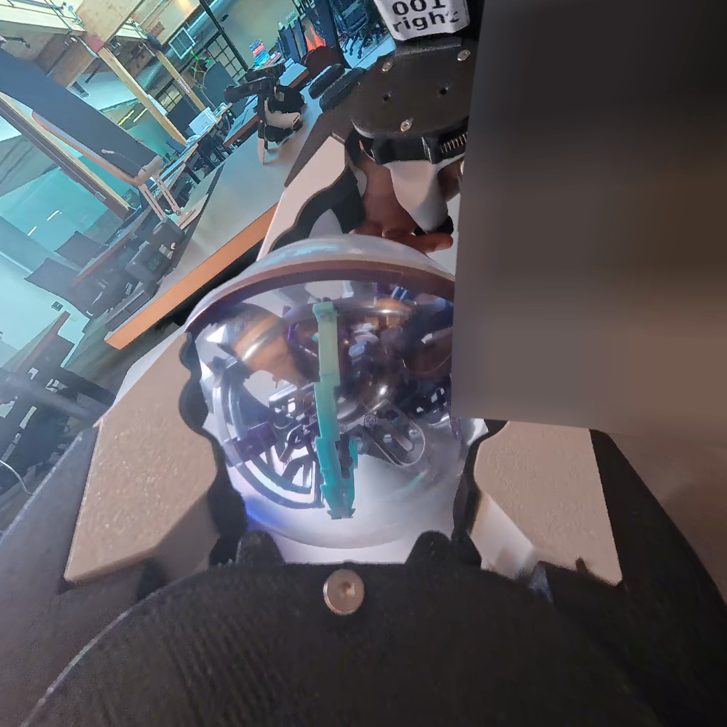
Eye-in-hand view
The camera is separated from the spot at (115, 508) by six centimetres.
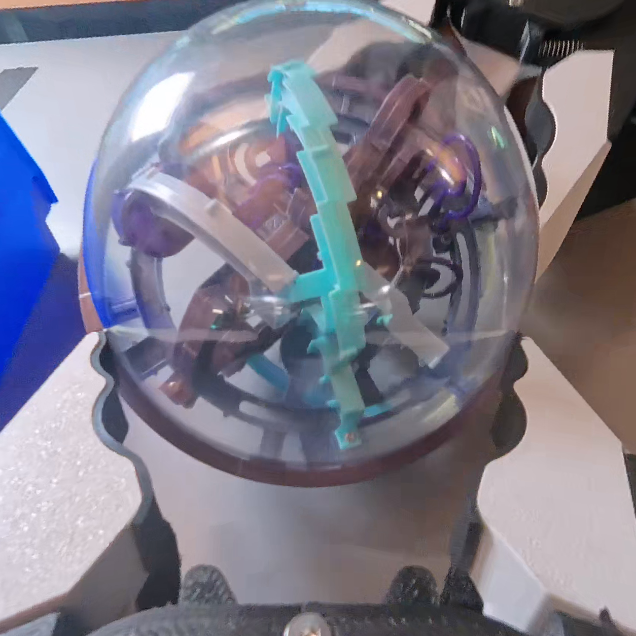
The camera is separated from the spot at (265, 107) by eleven centimetres.
